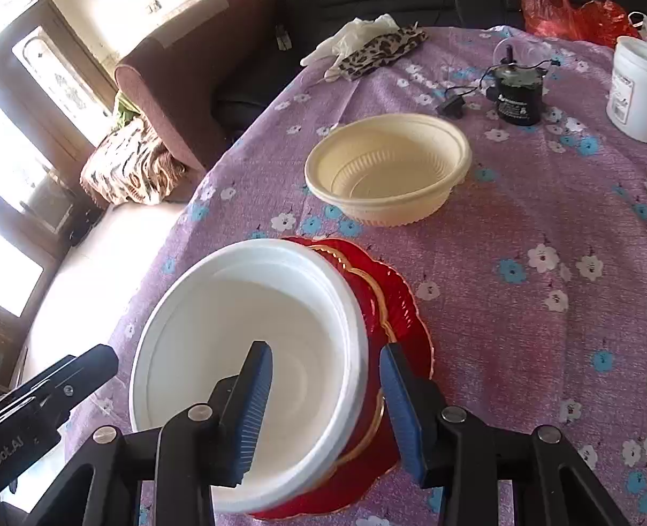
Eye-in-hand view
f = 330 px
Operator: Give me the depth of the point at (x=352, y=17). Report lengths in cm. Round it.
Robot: The point at (x=352, y=17) has a depth from the camera of 113 centimeters.
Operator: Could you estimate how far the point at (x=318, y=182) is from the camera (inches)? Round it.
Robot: The camera is separated from the point at (x=318, y=182) by 11 inches.
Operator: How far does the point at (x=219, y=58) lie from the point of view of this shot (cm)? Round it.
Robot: Looking through the camera, the point at (x=219, y=58) is about 119 centimeters away.
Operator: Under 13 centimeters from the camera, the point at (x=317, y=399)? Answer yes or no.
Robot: No
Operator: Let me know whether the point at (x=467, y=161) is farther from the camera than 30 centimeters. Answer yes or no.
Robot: No
